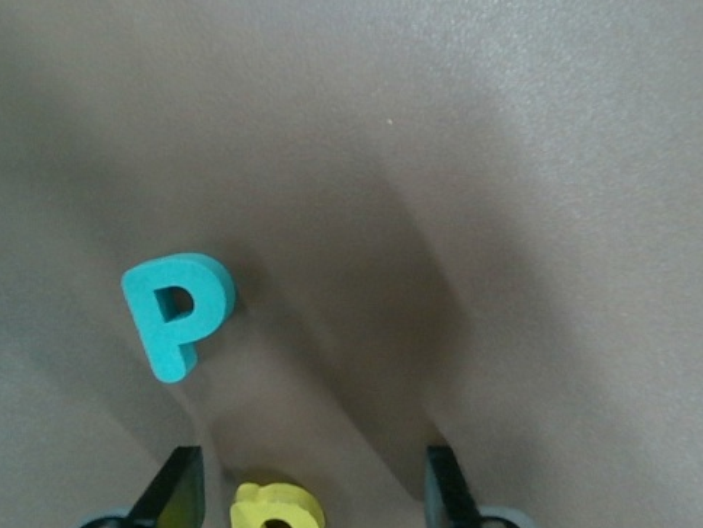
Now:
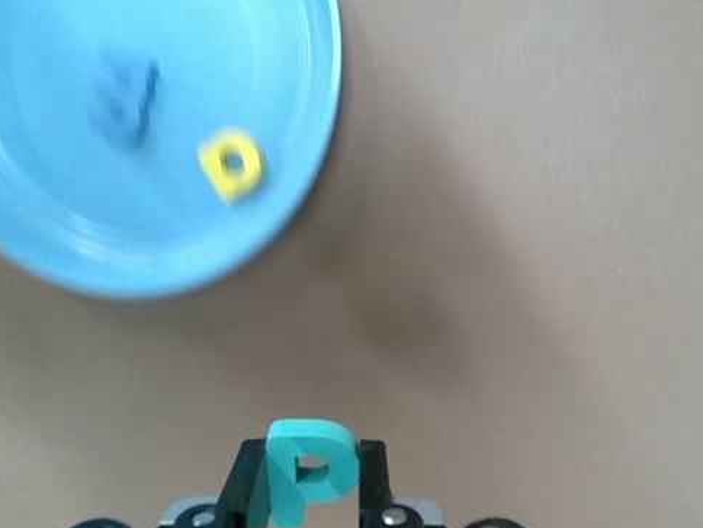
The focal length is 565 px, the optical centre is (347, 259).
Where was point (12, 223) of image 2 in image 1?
out of view
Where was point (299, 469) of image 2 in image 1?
moved
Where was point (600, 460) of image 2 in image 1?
[593, 163]
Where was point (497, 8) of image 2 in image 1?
out of view
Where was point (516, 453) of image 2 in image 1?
[427, 155]
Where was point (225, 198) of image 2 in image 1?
out of view
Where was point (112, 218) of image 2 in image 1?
out of view
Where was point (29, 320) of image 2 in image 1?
out of view
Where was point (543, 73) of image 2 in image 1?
out of view
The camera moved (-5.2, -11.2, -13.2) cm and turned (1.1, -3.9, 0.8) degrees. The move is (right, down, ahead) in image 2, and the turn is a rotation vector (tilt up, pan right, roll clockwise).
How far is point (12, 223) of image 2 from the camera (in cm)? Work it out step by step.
Same point in image 1: out of view, so can't triangulate
Depth: about 25.2 cm
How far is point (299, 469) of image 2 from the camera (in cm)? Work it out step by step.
Same point in image 1: it moved, so can't triangulate
Depth: about 14.9 cm
